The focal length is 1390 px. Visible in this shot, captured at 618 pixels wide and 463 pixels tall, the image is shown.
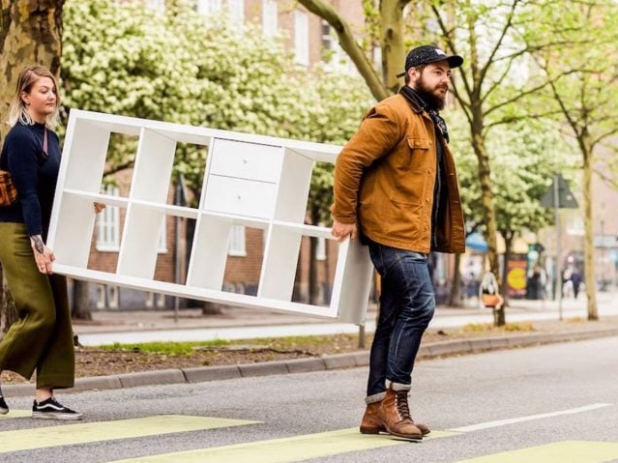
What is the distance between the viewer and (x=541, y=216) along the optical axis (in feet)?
164

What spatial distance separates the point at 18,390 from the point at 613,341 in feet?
44.7

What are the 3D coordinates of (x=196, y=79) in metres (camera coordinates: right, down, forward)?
(-2.45, -3.32, 30.35)

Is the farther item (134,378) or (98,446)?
(134,378)

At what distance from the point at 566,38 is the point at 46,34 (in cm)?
1421

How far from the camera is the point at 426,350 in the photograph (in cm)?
1744

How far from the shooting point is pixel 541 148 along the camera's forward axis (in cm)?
5149

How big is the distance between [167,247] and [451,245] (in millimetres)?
33416

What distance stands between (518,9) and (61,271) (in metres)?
17.4

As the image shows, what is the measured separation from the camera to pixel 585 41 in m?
23.7

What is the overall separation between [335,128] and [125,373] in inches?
1075

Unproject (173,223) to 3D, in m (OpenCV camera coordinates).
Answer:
(-3.97, -0.23, 40.77)

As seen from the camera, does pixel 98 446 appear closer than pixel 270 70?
Yes

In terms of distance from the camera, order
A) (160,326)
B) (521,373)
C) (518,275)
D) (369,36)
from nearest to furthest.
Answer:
(521,373)
(369,36)
(160,326)
(518,275)

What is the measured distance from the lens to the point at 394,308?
7720mm

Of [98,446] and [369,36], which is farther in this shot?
[369,36]

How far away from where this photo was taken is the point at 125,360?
13.1 metres

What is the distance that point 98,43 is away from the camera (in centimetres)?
2718

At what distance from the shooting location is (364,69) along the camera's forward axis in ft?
62.3

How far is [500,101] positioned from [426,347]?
44.5 feet

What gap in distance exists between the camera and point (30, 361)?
820 cm

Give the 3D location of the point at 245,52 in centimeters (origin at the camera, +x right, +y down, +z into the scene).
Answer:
(-150, -422, 3275)

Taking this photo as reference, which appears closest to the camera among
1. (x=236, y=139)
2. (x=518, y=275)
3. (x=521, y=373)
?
(x=236, y=139)
